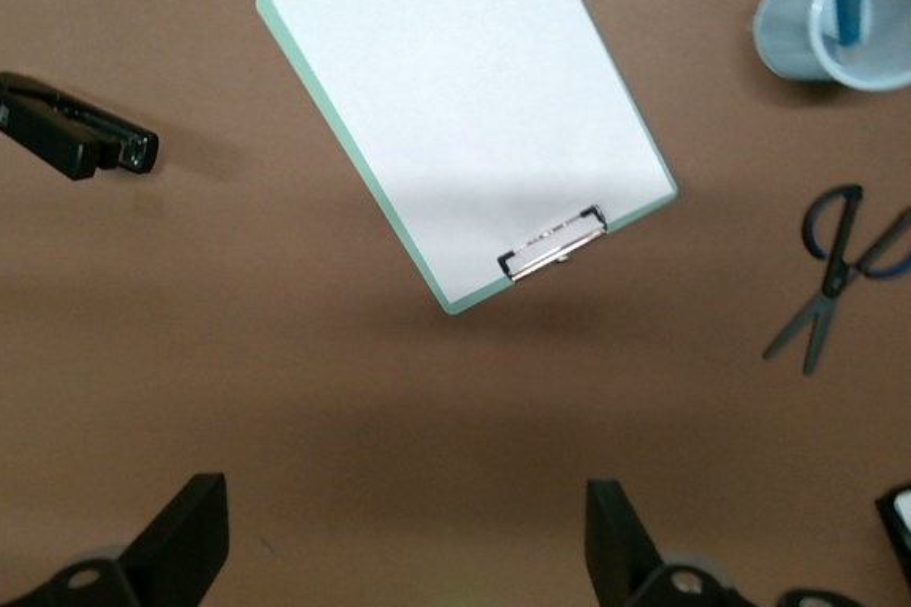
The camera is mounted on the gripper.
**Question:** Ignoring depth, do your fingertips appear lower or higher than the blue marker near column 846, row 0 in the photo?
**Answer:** lower

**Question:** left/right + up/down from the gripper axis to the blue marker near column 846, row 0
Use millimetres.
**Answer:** 251 right, then 197 up

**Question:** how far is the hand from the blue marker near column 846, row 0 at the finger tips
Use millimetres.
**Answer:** 390

